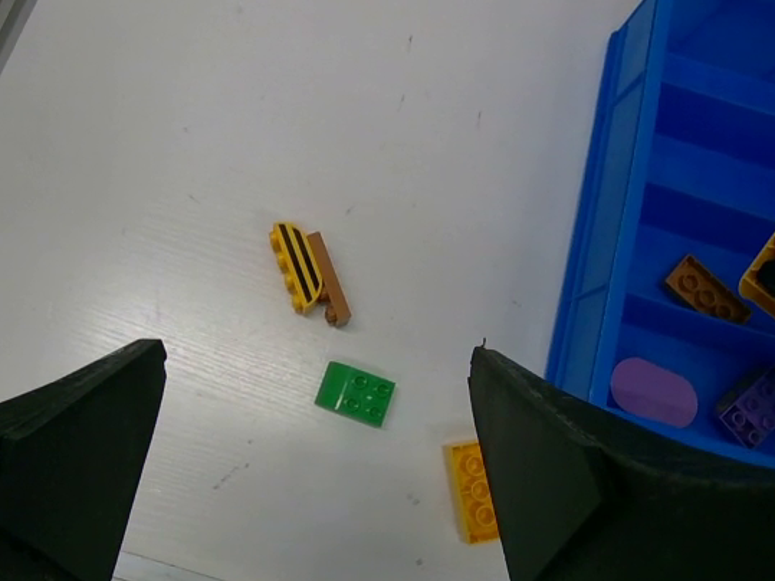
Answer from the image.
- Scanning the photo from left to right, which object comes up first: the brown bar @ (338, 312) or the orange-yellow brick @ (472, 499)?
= the brown bar
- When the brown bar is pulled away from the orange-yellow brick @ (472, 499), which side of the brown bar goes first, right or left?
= left
